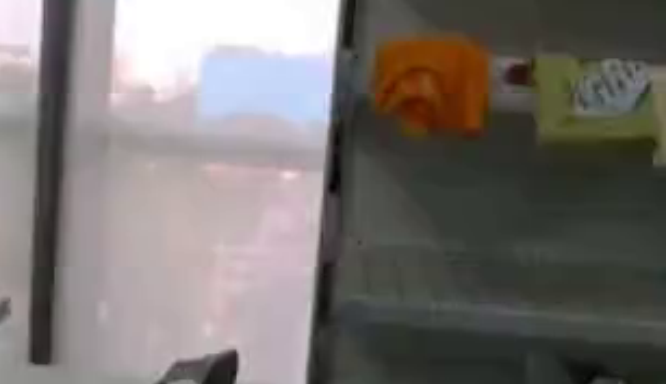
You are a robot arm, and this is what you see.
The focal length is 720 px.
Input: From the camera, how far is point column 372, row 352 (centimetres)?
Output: I'd say 155.1 centimetres.
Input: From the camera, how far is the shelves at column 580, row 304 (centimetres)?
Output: I'd say 124.6 centimetres.
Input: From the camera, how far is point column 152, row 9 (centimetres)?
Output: I'd say 173.4 centimetres.
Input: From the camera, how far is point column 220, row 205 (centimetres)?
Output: I'd say 175.6 centimetres.
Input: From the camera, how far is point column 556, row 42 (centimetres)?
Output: I'd say 153.6 centimetres.
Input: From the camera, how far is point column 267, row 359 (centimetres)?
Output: I'd say 177.2 centimetres.
